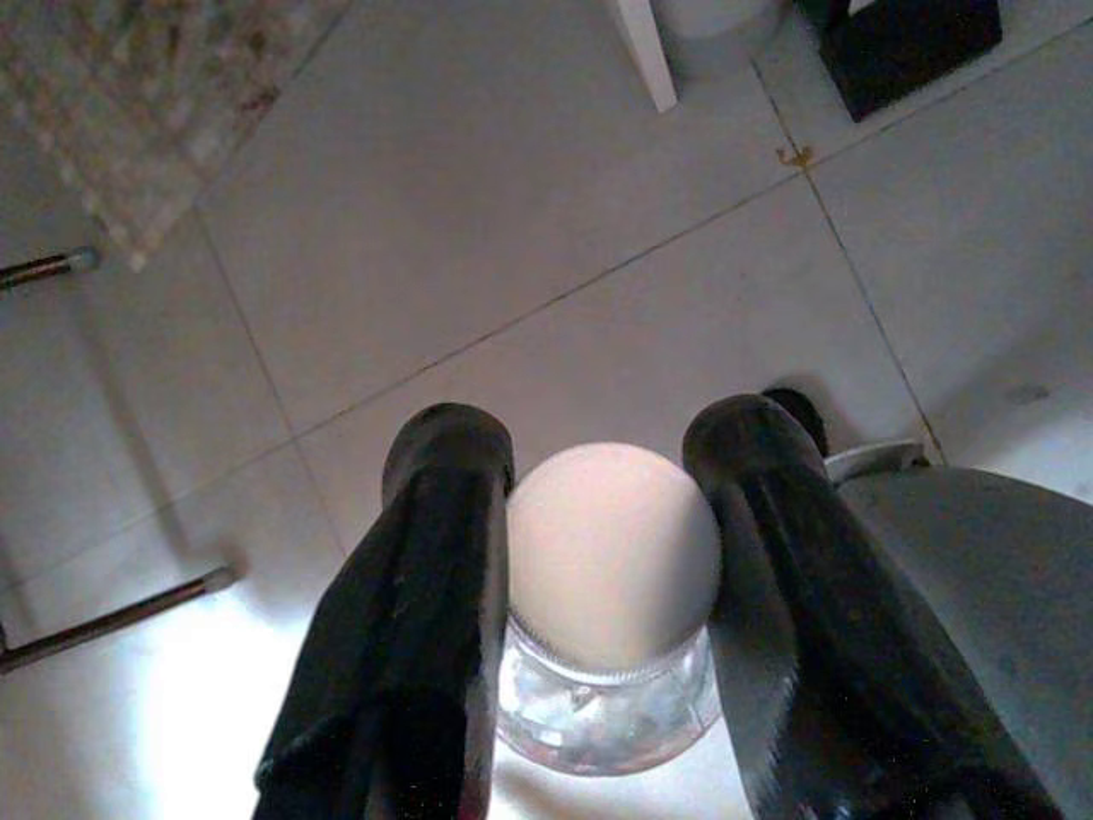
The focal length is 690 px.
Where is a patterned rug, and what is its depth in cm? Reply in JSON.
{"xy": [142, 93], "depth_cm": 77.1}
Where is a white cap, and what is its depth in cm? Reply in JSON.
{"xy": [612, 528], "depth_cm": 8.1}
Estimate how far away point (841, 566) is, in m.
0.06
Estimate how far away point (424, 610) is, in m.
0.06
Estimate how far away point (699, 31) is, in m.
0.49
